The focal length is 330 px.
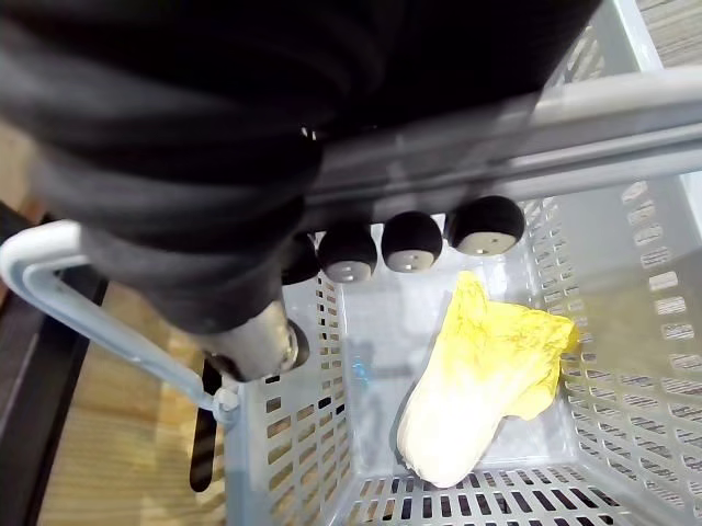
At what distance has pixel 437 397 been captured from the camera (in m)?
0.285

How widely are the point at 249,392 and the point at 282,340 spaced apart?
11.9 centimetres

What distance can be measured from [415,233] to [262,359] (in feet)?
0.177

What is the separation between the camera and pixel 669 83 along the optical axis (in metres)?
0.061

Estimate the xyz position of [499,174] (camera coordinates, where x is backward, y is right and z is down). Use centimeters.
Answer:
(-8.0, 3.8, -2.4)

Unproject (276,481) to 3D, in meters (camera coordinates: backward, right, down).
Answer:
(-0.203, -0.040, 0.126)

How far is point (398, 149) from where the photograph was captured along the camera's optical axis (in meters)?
0.072

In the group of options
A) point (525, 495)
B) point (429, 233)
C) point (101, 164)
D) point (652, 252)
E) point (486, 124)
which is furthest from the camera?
point (525, 495)

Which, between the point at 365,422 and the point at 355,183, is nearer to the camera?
the point at 355,183

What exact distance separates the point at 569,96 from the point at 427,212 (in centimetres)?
4.0

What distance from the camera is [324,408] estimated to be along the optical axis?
11.15 inches

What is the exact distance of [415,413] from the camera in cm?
29.2

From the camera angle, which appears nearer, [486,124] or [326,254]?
[486,124]

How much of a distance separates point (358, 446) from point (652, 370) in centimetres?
24.4

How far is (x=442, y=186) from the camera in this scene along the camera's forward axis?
0.276ft

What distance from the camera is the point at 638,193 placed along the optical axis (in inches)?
7.18

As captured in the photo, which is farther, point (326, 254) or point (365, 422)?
point (365, 422)

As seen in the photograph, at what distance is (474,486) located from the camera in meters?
0.275

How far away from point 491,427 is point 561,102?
0.273m

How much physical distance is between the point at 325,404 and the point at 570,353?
0.688ft

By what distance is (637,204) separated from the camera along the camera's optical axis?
18.4cm

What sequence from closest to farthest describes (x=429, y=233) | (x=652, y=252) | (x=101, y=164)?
(x=101, y=164), (x=429, y=233), (x=652, y=252)

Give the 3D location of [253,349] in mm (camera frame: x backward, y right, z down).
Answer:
(-81, -22, 18)
